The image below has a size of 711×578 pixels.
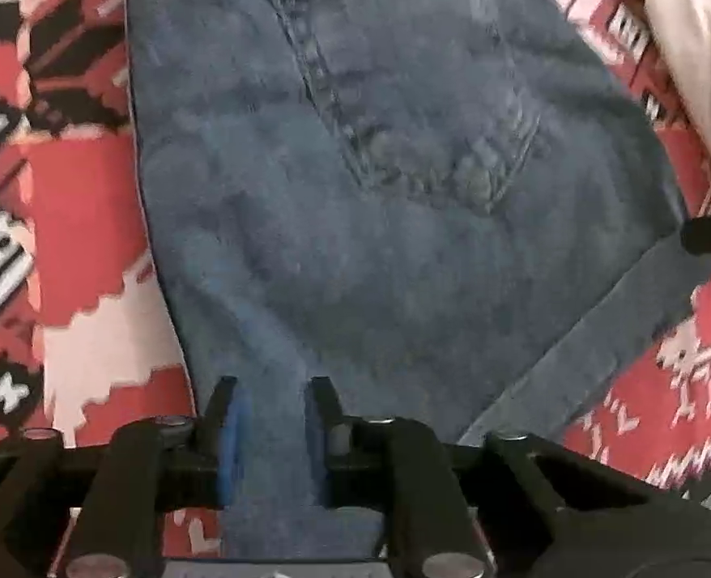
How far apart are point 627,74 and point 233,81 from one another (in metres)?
0.258

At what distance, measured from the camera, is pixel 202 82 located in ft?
0.689

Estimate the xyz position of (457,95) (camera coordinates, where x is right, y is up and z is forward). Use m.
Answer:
(0.048, 0.086, 0.260)

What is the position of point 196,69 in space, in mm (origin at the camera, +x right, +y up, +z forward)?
(-58, 82, 209)

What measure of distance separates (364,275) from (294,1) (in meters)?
0.115

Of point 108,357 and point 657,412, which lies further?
point 657,412

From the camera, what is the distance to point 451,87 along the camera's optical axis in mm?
259

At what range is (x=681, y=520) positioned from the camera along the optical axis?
69 mm

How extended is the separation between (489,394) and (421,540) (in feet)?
0.657

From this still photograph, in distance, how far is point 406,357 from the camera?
0.245 m

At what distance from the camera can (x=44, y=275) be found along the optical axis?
0.207 meters

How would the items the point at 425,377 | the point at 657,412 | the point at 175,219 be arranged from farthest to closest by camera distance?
1. the point at 657,412
2. the point at 425,377
3. the point at 175,219

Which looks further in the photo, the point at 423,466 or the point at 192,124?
the point at 192,124

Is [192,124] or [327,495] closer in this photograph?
[327,495]

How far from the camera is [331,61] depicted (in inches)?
9.23

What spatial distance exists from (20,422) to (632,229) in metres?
0.297

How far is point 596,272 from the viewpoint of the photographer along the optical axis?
28.4 centimetres

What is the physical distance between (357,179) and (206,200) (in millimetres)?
62

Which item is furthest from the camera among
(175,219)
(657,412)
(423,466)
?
(657,412)

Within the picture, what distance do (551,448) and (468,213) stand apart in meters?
0.175

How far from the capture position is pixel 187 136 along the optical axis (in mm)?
208

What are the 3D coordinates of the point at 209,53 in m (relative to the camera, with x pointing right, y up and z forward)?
(-0.054, 0.089, 0.210)

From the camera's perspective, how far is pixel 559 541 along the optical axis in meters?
0.067
